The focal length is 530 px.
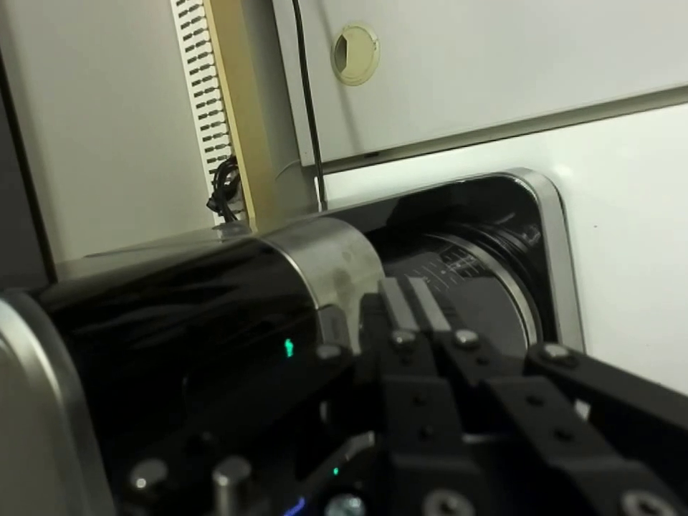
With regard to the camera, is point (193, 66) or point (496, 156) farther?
point (193, 66)

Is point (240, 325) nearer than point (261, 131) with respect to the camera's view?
Yes

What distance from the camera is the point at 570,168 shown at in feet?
1.27

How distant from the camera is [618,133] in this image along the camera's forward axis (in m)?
0.36

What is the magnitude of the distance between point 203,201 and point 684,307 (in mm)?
481

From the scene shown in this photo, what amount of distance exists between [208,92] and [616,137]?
1.405ft

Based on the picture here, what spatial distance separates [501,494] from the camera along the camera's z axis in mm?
87

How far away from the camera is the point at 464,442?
3.57 inches

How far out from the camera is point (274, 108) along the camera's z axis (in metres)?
0.70

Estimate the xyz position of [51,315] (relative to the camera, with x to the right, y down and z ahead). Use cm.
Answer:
(-7.6, 1.5, 13.1)

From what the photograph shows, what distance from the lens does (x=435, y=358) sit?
0.431ft

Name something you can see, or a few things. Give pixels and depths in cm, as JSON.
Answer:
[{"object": "coffee maker", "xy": [256, 294], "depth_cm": 17.1}]

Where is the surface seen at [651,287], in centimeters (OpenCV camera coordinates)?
(20.7, 2.0, 37.1)

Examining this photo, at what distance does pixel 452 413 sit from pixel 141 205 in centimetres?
52.9

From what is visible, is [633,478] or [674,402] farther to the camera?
[674,402]

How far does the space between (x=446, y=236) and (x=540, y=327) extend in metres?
0.09

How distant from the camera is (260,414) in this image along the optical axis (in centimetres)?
10.0

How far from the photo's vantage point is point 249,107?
61.9 centimetres
